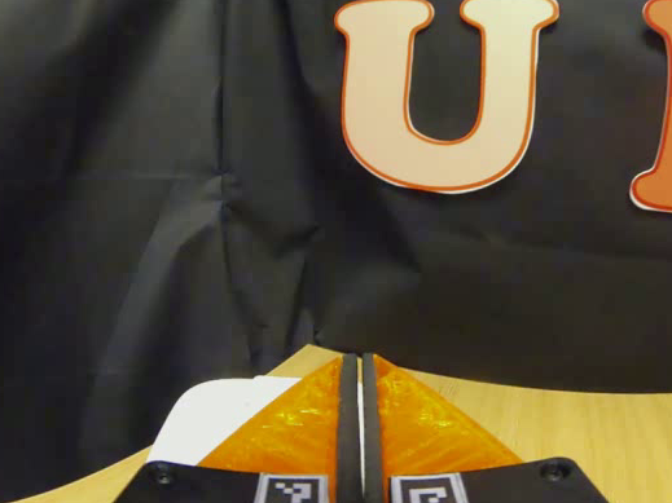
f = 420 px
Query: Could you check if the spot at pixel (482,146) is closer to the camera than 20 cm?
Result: no
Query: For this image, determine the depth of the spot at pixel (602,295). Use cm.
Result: 49.4 cm
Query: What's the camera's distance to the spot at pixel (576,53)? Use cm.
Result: 38.9 cm
